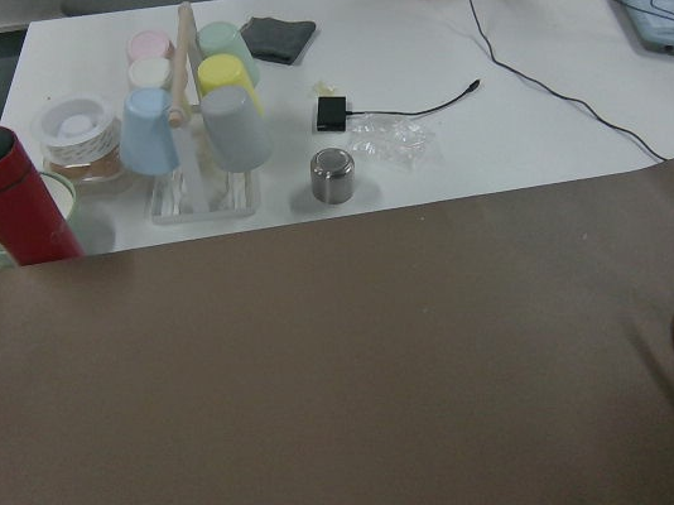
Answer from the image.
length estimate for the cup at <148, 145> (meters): 0.097
